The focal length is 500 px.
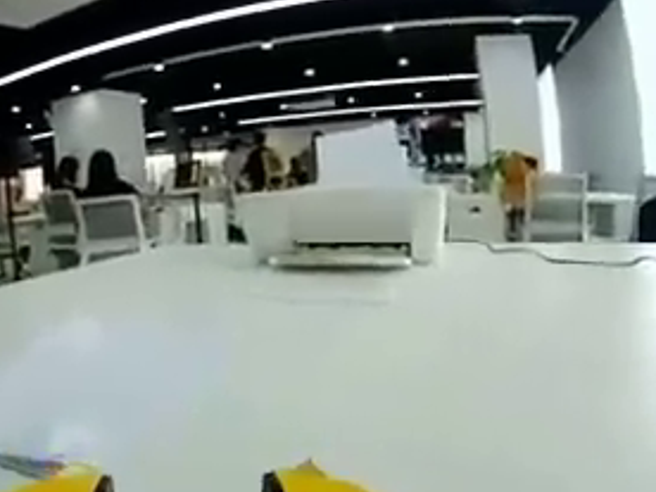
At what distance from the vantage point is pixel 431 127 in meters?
6.168

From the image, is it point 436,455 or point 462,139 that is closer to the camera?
point 436,455

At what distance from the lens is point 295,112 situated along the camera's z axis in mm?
5943

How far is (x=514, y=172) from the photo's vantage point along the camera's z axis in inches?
122.58

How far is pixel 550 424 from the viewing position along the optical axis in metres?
0.317

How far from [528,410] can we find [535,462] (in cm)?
7.5

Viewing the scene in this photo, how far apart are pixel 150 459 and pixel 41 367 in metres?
0.228

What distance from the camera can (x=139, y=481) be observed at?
0.253 m

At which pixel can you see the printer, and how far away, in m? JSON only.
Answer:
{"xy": [338, 224], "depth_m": 1.022}

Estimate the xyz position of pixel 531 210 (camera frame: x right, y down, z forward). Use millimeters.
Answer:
(1339, -224, 3085)

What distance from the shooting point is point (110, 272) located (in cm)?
102.4

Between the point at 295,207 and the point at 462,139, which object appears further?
the point at 462,139

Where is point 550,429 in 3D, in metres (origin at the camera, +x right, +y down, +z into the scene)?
(0.161, 0.121, 0.309)

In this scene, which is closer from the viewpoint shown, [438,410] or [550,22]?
[438,410]

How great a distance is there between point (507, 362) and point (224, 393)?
0.257 meters

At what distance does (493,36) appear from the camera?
5.513m

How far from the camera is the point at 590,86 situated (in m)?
5.119

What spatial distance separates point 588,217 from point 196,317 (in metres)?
3.255
